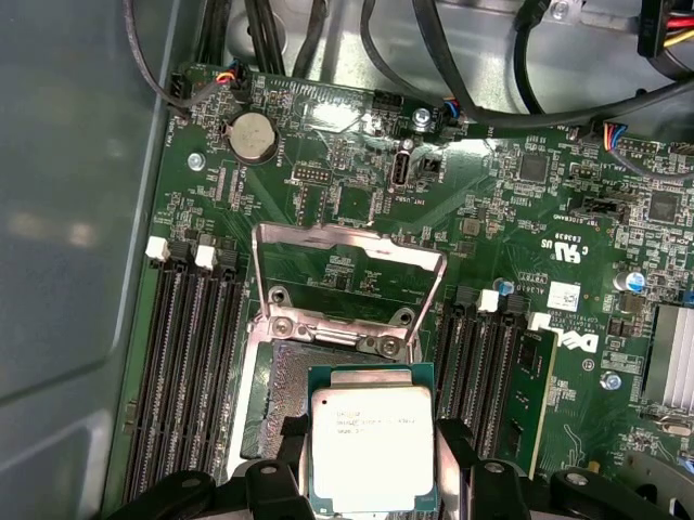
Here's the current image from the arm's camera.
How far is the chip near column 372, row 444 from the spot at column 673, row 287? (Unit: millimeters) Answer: 149 mm
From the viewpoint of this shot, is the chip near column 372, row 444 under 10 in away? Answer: Yes
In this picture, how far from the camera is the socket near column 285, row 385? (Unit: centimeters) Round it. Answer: 18 cm
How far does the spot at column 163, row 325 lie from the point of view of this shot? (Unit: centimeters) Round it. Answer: 19 cm
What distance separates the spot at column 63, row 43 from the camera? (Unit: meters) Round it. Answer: 0.13 m
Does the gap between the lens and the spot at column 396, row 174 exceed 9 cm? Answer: Yes
